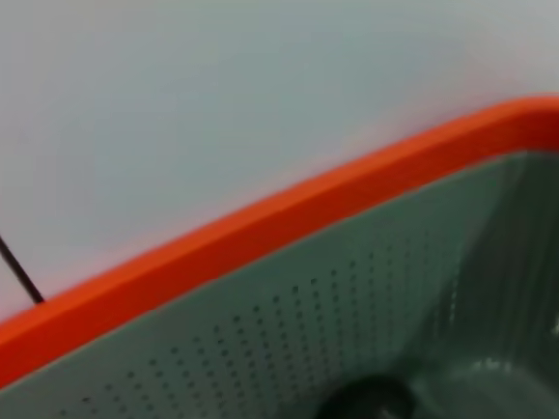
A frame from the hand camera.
Q1. Which is farther out, point column 520, row 156 or point column 368, row 325?
A1. point column 368, row 325

Q2. From where this photo was taken, how far away is point column 251, row 343 (millimeters)? No need to be exact. Just the number.
A2. 278

Q3. Tell me the depth offset from point column 202, row 21 to point column 482, row 68. Report lengths in millimeters. No need to be exact. Just the number.
A3. 71

